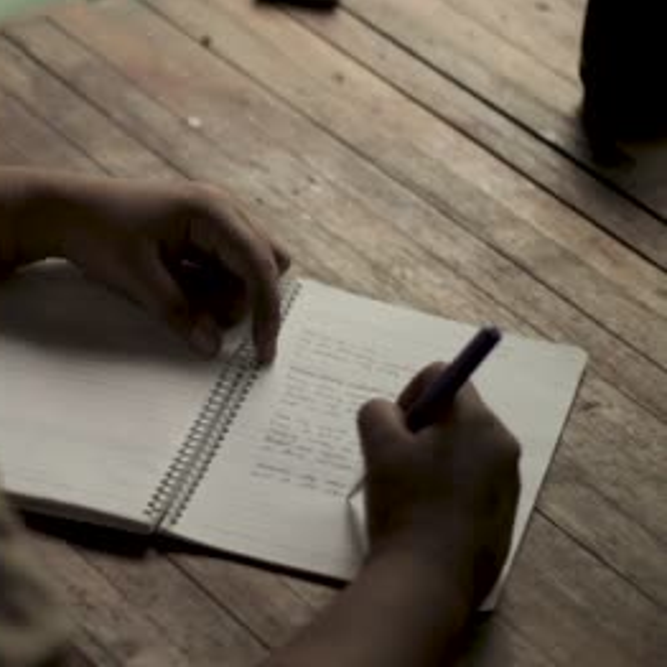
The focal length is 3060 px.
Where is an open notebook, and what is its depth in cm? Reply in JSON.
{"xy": [217, 416], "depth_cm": 140.1}
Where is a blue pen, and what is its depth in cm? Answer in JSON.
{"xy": [446, 383], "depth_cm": 133.4}
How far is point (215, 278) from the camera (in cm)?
145.5
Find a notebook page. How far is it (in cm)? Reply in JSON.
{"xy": [322, 439], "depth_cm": 139.4}
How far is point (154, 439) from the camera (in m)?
1.38
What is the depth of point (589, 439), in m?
1.43
